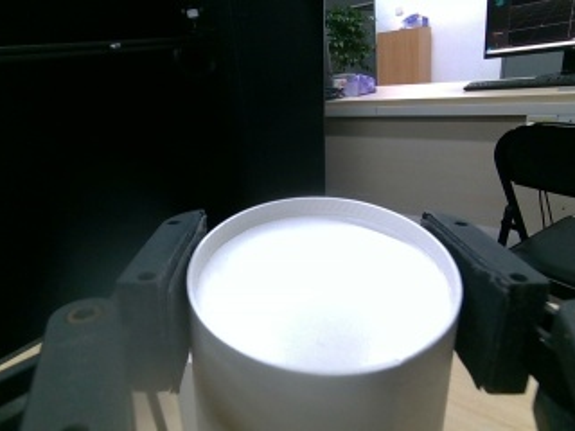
Q1. how far apart the desk at <491, 96> and the spot at pixel <450, 97>
Give it in metres. Answer in a sentence.
A1. The distance is about 0.13 meters.

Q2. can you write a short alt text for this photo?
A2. a robot gripper holding a white cylindrical object in an office.

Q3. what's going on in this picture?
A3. a dark two-fingered gripper is holding a white, round, cup-like object in what looks like an office, with a desk, a monitor and a black chair in the background.

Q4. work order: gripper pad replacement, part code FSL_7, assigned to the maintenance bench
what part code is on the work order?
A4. the part code is FSL_7.

Q5. What's the depth to the desk at <491, 96>? Give it in metres. Tell me briefly.
A5. Roughly 1.34 meters.

